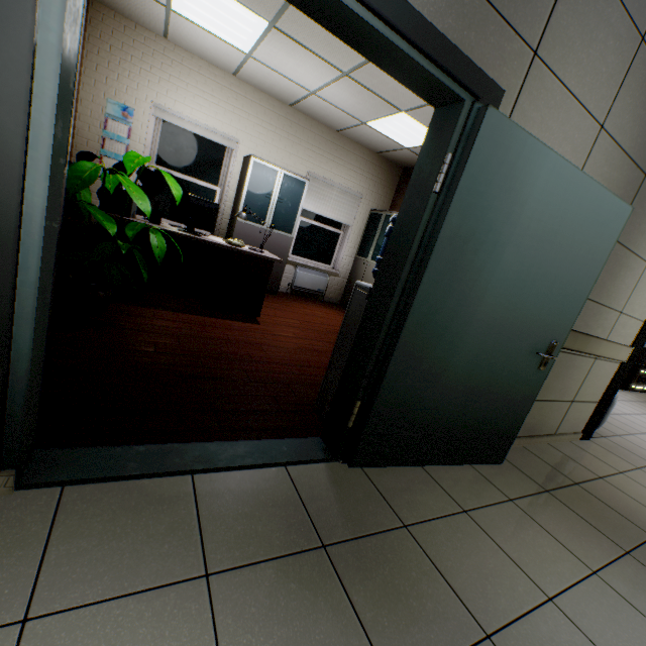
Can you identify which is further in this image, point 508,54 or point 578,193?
point 578,193

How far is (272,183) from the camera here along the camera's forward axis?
18.1ft

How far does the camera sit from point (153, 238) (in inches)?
113

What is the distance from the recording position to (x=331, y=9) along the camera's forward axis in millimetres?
1217

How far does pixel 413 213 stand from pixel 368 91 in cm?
362

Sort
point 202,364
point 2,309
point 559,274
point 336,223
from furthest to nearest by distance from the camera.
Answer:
point 336,223
point 202,364
point 559,274
point 2,309

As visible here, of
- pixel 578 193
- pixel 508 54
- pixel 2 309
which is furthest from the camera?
pixel 578 193

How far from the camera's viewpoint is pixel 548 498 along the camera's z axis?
2.36 metres

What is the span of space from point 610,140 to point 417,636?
9.66 feet

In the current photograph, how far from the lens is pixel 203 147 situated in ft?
18.1

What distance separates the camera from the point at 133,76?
15.4 ft

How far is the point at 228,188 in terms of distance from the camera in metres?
5.73

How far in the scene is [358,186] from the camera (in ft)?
22.5

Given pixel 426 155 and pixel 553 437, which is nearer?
pixel 426 155

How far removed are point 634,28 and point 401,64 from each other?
1612mm

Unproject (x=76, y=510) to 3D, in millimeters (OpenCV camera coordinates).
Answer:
(-954, 723, 1248)

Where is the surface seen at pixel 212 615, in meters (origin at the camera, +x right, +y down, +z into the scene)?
(-0.36, 0.96, 1.06)

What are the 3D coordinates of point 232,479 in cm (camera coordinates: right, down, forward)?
(-45, 79, 162)

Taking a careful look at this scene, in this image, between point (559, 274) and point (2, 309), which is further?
point (559, 274)

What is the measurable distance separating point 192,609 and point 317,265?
629 centimetres

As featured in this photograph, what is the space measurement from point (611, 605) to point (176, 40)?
23.5ft

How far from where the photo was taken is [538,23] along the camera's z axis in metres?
1.56

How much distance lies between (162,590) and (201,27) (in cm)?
562
